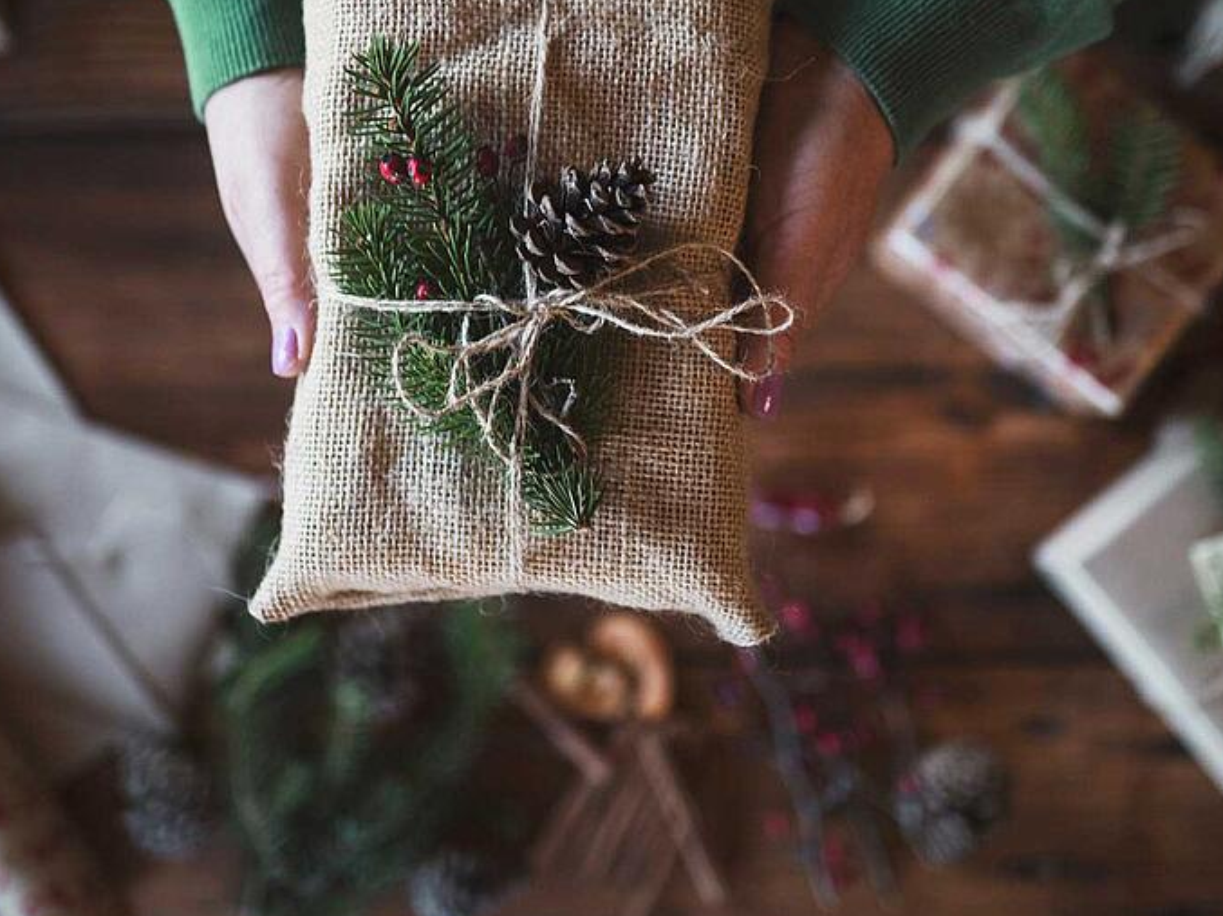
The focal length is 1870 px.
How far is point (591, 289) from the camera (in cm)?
60.3
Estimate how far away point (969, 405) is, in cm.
99.7
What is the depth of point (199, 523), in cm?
97.4
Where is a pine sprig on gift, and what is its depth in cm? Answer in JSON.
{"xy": [456, 259], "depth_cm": 60.9}
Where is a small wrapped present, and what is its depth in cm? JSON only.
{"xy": [522, 271], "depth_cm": 61.5}
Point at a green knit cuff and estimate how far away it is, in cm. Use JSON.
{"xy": [911, 17], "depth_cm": 67.7}
